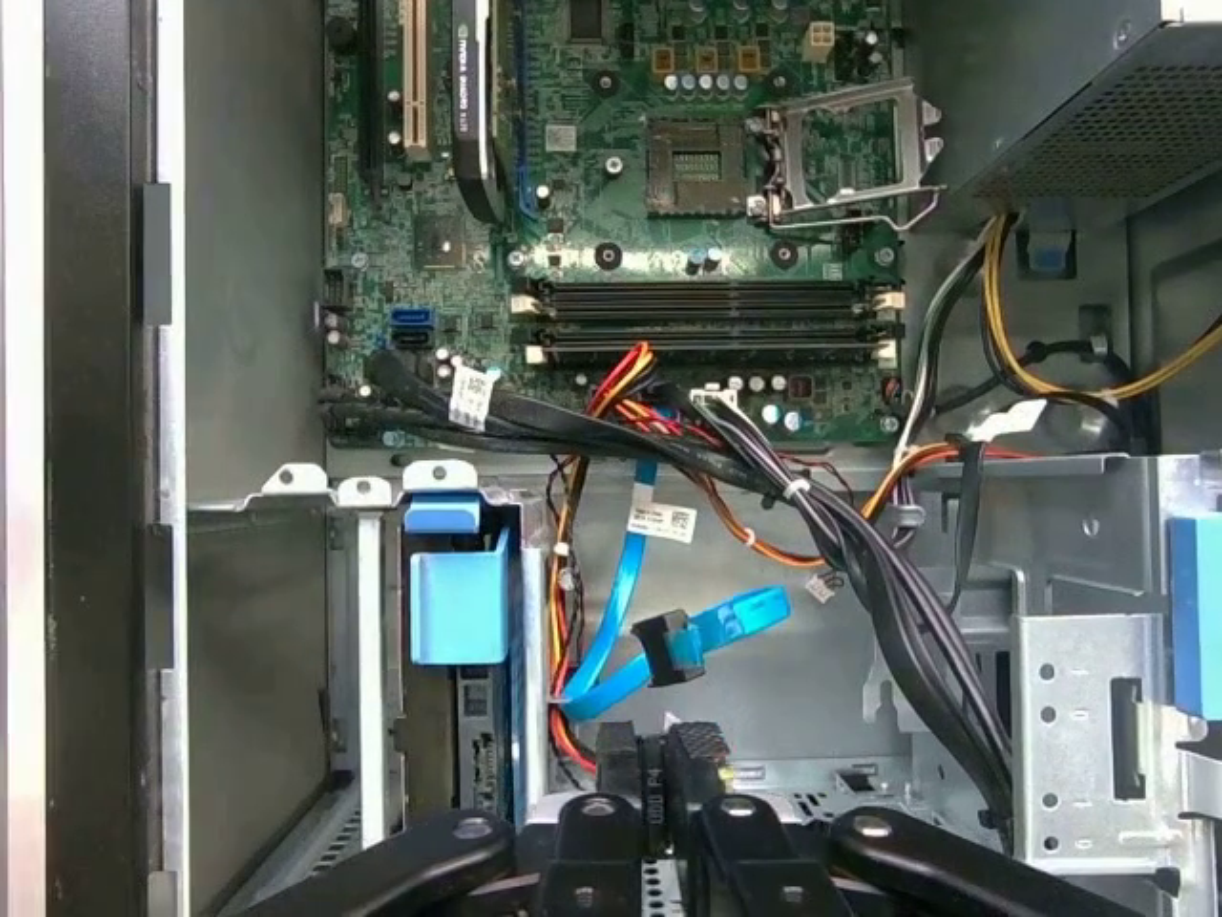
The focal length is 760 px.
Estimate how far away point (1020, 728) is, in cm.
17.7
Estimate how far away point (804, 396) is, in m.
0.316
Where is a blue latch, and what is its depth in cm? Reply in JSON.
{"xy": [1194, 535], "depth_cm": 16.9}
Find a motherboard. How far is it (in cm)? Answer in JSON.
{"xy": [569, 180], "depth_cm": 32.4}
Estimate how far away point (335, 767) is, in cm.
32.8
